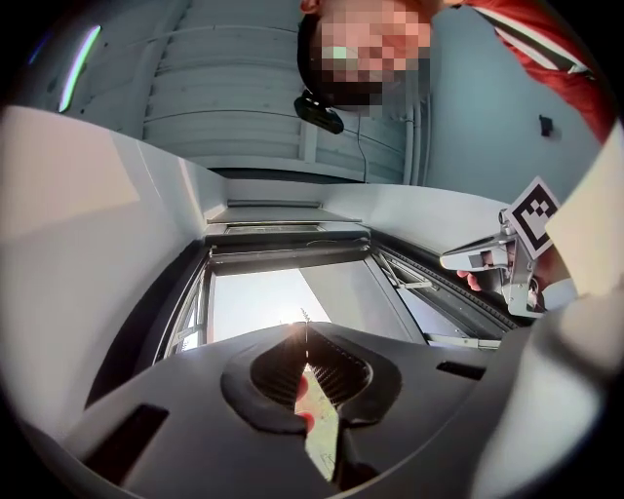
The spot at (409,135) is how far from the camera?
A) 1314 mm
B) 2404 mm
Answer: A
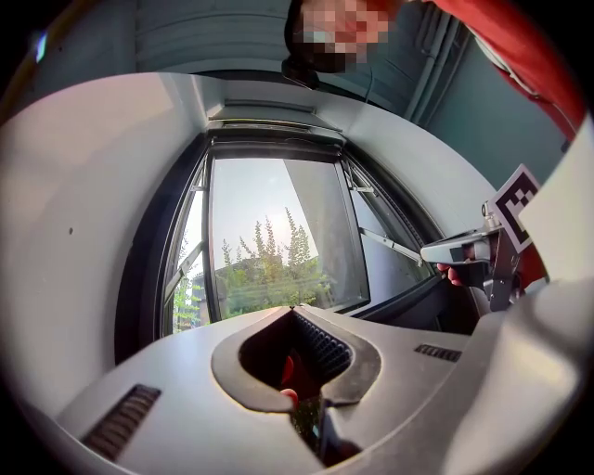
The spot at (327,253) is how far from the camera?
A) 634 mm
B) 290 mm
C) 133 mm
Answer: A
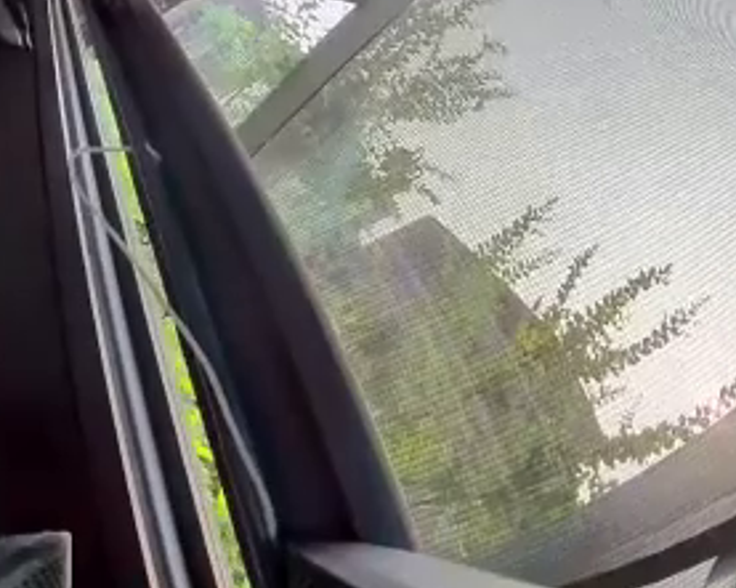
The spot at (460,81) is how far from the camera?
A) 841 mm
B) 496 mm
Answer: B
